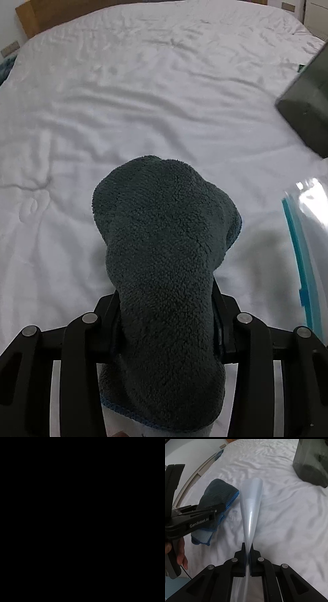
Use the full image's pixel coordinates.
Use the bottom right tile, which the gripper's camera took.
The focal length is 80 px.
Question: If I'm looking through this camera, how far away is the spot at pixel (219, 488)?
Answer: It's about 16.2 centimetres away.

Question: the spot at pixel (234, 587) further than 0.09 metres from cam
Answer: yes

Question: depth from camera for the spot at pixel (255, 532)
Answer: I'd say 15.0 centimetres.

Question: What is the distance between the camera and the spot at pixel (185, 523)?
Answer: Approximately 7.5 centimetres.

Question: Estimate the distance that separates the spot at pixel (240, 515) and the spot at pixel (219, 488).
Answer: About 8.2 centimetres, straight-line.

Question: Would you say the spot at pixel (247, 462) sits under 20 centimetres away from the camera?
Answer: no

